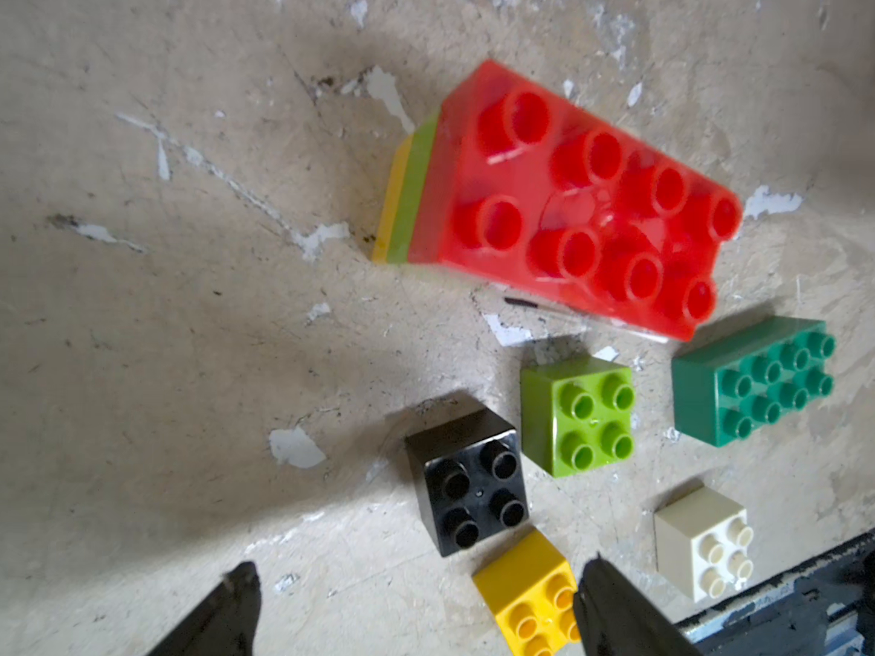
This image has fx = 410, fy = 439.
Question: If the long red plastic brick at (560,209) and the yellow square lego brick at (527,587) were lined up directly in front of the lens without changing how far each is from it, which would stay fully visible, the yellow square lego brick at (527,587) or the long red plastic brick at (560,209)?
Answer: The long red plastic brick

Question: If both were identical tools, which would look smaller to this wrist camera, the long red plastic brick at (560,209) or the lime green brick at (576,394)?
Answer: The lime green brick

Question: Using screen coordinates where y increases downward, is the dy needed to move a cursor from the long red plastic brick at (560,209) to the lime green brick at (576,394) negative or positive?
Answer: Positive

